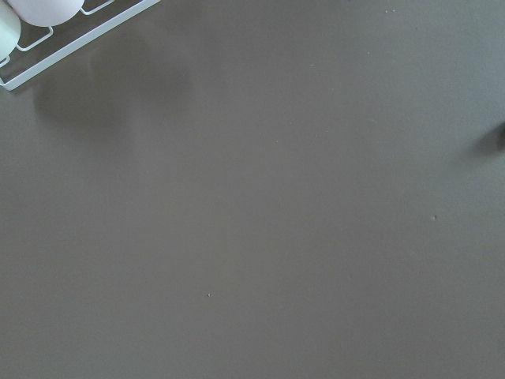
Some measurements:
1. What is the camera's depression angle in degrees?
81°
